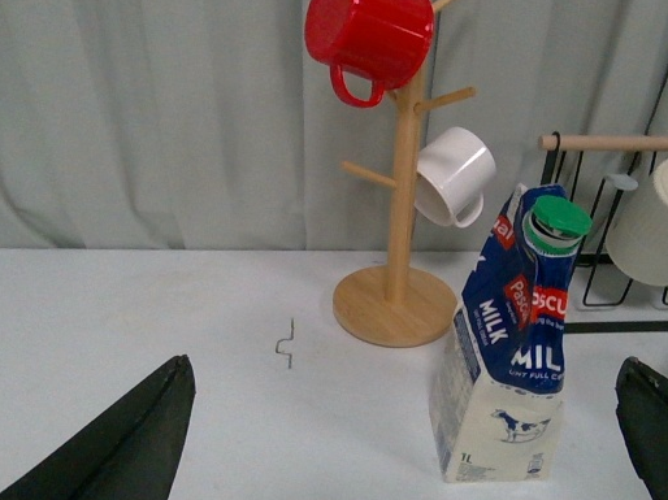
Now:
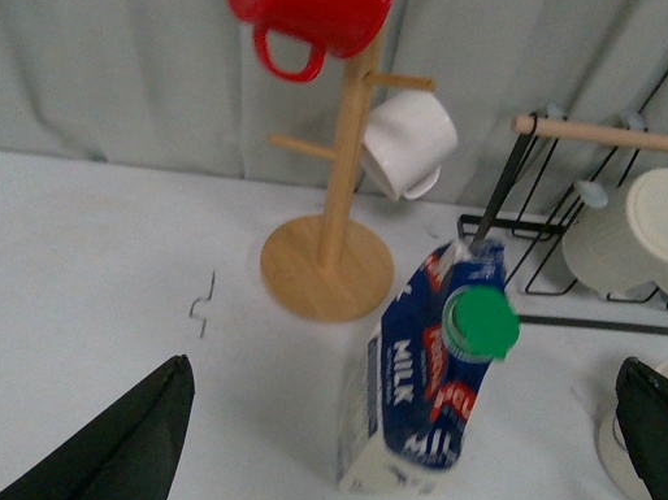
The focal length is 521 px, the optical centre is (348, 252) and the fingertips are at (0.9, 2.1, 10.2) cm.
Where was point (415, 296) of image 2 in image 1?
[490, 262]
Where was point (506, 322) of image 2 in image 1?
[580, 213]
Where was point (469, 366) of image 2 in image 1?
[556, 262]
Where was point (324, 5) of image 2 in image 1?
[383, 42]
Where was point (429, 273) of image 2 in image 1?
[499, 234]
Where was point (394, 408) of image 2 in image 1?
[492, 346]
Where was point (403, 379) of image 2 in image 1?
[495, 325]
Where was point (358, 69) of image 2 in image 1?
[408, 101]
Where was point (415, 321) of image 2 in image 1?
[494, 284]
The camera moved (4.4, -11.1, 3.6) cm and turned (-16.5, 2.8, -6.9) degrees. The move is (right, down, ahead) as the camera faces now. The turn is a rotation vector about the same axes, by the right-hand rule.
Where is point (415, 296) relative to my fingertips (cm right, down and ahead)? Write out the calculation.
In image 1: (490, 262)
Lens distortion: small
Corrected for the turn = (490, 262) rotated by (16.5, -2.8, 6.9) degrees = (474, 126)
Disparity in y = 126 - 296 = -170 px
Pixels from centre = 126 - 252 = -126 px
Depth = (focal length · move down - pixels from centre · move ahead) / disparity = (521 · (-11.1) - (-126) · 3.6) / (-170) = (-5783.1 - (-453.6)) / (-170) = -5329.5 / (-170) = 31.4 cm
Right of the camera = (x - centre x) · depth / focal length = (415 - 348) · 31.4 / 521 = 4.0 cm
Down from the camera = (y - centre y) · depth / focal length = (296 - 252) · 31.4 / 521 = 2.7 cm
Offset = (right, down, depth) - fingertips = (4.0, 2.7, 31.4) - (0.9, 2.1, 10.2) = (3.1, 0.6, 21.2) cm
Between the fingers? no
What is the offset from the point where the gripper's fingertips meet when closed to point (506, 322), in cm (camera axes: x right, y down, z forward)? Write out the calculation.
In image 1: (580, 213)
Lens distortion: small
Corrected for the turn = (580, 213) rotated by (16.5, -2.8, 6.9) degrees = (575, 86)
Disparity in y = 86 - 322 = -236 px
Pixels from centre = 86 - 252 = -166 px
Depth = (focal length · move down - pixels from centre · move ahead) / disparity = (521 · (-11.1) - (-166) · 3.6) / (-236) = (-5783.1 - (-597.6)) / (-236) = -5185.5 / (-236) = 22.0 cm
Right of the camera = (x - centre x) · depth / focal length = (506 - 348) · 22.0 / 521 = 6.7 cm
Down from the camera = (y - centre y) · depth / focal length = (322 - 252) · 22.0 / 521 = 3.0 cm
Offset = (right, down, depth) - fingertips = (6.7, 3.0, 22.0) - (0.9, 2.1, 10.2) = (5.8, 0.9, 11.8) cm
Between the fingers? no
